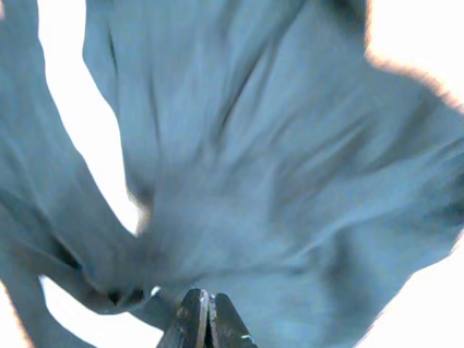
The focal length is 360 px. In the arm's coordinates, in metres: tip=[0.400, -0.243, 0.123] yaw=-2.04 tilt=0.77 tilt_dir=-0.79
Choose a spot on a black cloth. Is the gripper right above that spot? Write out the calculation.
Black cloth: pixel (297, 163)
Where the gripper would land: (154, 294)
Offset right in the picture ≈ 0.070 m
Offset up in the picture ≈ 0.069 m
Picture right, in the arm's axes = (cos(yaw), sin(yaw)) = (cos(-2.04), sin(-2.04)) = (-0.452, -0.892)
Picture up, in the arm's axes = (-sin(yaw), cos(yaw)) = (0.892, -0.452)
Move = offset right × picture right + offset up × picture up = 0.070 × (-0.452, -0.892) + 0.069 × (0.892, -0.452) = (0.030, -0.094) m
New position = tip + move = (0.400, -0.243) + (0.030, -0.094) = (0.430, -0.337) m
Length of the move = √(0.030² + (-0.094)²) = 0.099 m
Lined up (within 0.02 m)? 0.099 ≥ 0.02, so no
